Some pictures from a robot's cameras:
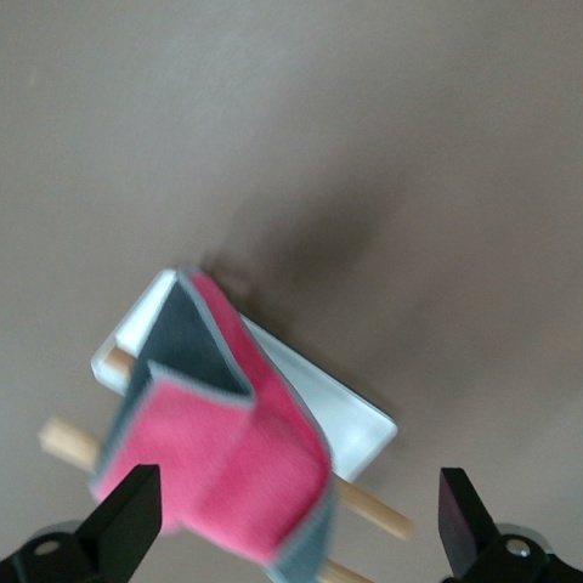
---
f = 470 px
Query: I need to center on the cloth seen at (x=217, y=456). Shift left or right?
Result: left
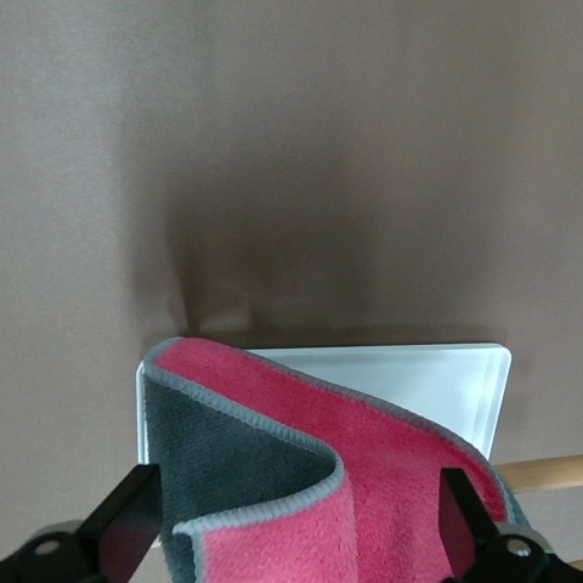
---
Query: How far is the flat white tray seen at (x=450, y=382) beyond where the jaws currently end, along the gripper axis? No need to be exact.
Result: about 6 inches
